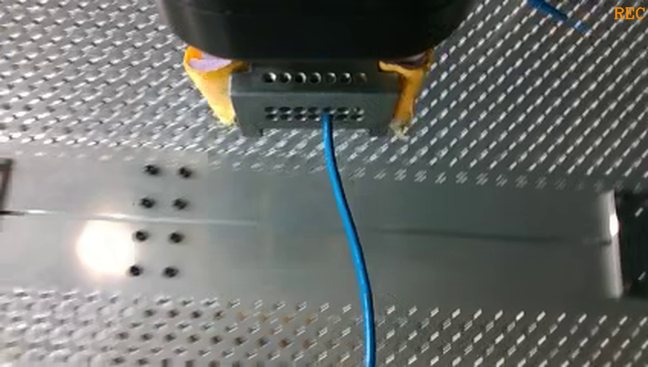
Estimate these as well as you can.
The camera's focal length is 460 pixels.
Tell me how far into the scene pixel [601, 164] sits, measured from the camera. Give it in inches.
18.2

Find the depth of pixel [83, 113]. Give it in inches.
17.3

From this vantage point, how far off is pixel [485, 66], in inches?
18.9

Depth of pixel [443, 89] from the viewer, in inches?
18.5

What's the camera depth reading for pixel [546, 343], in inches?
16.4

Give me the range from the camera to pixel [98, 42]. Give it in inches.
18.0

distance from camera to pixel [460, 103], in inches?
18.4

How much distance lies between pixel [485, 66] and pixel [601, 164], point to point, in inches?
6.0

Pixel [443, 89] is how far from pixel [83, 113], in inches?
13.9

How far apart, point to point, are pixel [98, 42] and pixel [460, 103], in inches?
14.4

